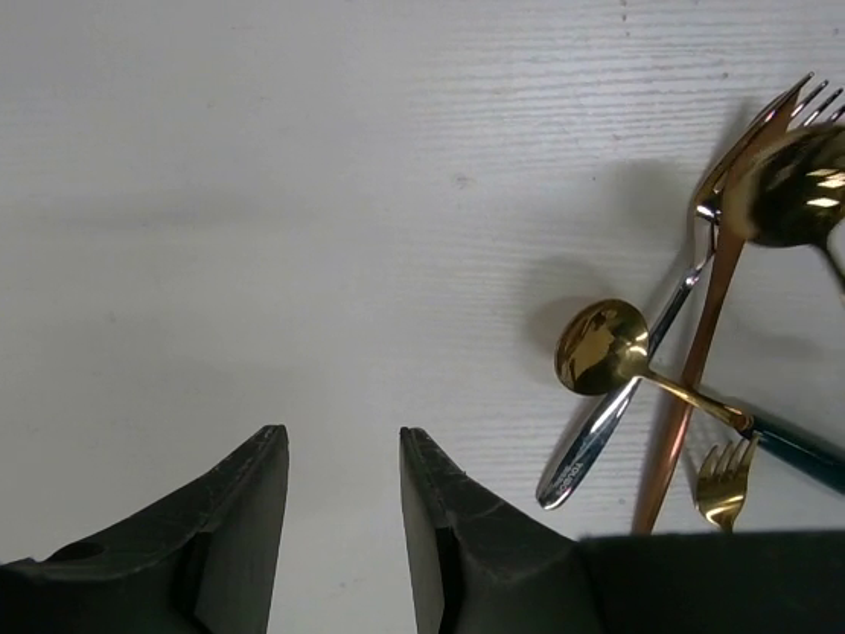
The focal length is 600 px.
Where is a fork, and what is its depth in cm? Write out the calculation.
Location: (720, 486)
Endpoints: (699, 477), (747, 486)
Apparent size = √((747 - 699)² + (486 - 477)²) = 49 px
Real size ≈ 2.2 cm
Depth = focal length · real size / apparent size = 600 · 2.2 / 49 = 26.9 cm
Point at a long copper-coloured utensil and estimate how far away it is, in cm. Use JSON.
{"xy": [670, 433], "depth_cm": 26.1}
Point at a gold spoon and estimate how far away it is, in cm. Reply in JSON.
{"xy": [603, 346], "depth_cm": 22.1}
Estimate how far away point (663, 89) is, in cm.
22.1
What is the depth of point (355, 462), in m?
0.270
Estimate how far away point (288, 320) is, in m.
0.250
